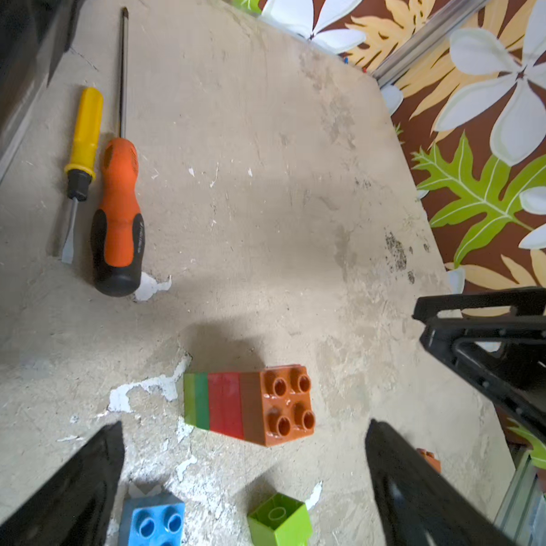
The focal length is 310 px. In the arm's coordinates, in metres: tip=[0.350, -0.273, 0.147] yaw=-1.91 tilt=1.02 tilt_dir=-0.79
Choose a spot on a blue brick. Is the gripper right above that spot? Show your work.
Blue brick: pixel (154, 516)
Spot straight below the gripper: (128, 424)
Error right in the image: about 0.017 m
Error up in the image: about -0.044 m
Image right, in the arm's axes = (cos(yaw), sin(yaw)) = (cos(-1.91), sin(-1.91)) = (-0.333, -0.943)
Image up, in the arm's axes = (-sin(yaw), cos(yaw)) = (0.943, -0.333)
Move = error right * image right + error up * image up = 0.017 * (-0.333, -0.943) + (-0.044) * (0.943, -0.333) = (-0.047, -0.001) m
New position = tip + move = (0.350, -0.273) + (-0.047, -0.001) = (0.303, -0.274) m
Length of the move = sqrt((-0.047)^2 + (-0.001)^2) = 0.047 m
Lined up (within 0.02 m)? 0.047 >= 0.02, so no
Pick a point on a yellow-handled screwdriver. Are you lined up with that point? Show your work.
Yellow-handled screwdriver: pixel (81, 167)
Spot straight below the gripper: (128, 424)
Error right in the image: about -0.059 m
Error up in the image: about 0.147 m
Image right, in the arm's axes = (cos(yaw), sin(yaw)) = (cos(-1.91), sin(-1.91)) = (-0.333, -0.943)
Image up, in the arm's axes = (-sin(yaw), cos(yaw)) = (0.943, -0.333)
Move = error right * image right + error up * image up = -0.059 * (-0.333, -0.943) + 0.147 * (0.943, -0.333) = (0.158, 0.007) m
New position = tip + move = (0.350, -0.273) + (0.158, 0.007) = (0.508, -0.266) m
Length of the move = sqrt(0.158^2 + 0.007^2) = 0.158 m
Lined up (within 0.02 m)? 0.158 >= 0.02, so no
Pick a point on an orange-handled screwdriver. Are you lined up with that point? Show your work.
Orange-handled screwdriver: pixel (117, 240)
Spot straight below the gripper: (128, 424)
Error right in the image: about -0.031 m
Error up in the image: about 0.098 m
Image right, in the arm's axes = (cos(yaw), sin(yaw)) = (cos(-1.91), sin(-1.91)) = (-0.333, -0.943)
Image up, in the arm's axes = (-sin(yaw), cos(yaw)) = (0.943, -0.333)
Move = error right * image right + error up * image up = -0.031 * (-0.333, -0.943) + 0.098 * (0.943, -0.333) = (0.103, -0.003) m
New position = tip + move = (0.350, -0.273) + (0.103, -0.003) = (0.453, -0.276) m
Length of the move = sqrt(0.103^2 + (-0.003)^2) = 0.103 m
Lined up (within 0.02 m)? 0.103 >= 0.02, so no
